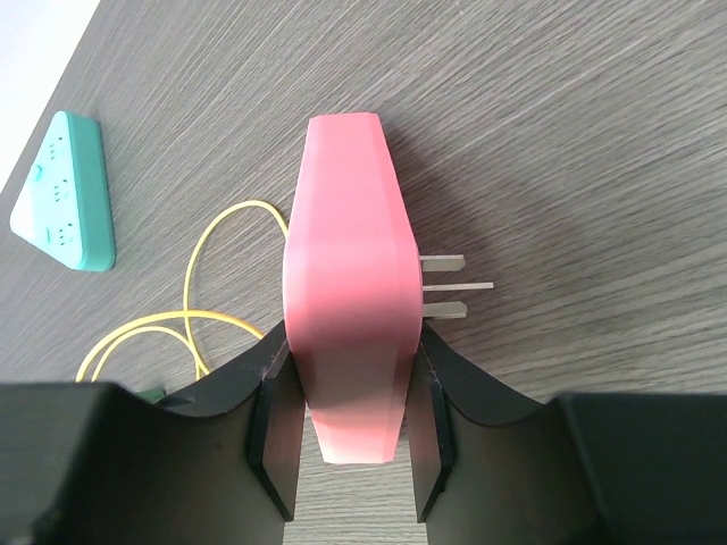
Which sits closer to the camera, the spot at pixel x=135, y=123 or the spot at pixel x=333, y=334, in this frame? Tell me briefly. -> Pretty sure it's the spot at pixel x=333, y=334.
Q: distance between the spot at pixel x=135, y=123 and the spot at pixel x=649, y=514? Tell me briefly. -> About 42.8 cm apart.
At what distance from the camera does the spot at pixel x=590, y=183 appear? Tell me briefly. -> That's 15.5 cm.
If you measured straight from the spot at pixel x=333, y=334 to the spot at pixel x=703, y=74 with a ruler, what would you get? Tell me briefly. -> approx 13.8 cm
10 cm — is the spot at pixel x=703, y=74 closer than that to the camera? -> No.
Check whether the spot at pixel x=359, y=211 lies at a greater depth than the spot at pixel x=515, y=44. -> No.
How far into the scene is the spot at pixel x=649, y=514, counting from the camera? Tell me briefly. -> I'd say 2.9 cm.
